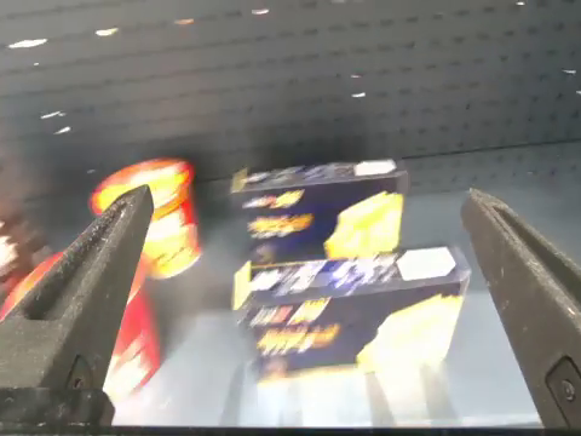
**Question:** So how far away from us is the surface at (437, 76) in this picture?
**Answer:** 45.5 cm

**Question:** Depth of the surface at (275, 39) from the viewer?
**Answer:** 43.7 cm

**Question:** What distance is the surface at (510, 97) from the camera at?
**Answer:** 46.5 cm

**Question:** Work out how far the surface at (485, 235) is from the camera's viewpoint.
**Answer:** 11.5 cm

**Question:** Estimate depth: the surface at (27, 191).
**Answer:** 56.5 cm

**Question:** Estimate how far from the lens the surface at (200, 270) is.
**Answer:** 44.0 cm

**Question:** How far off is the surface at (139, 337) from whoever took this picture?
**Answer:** 31.1 cm

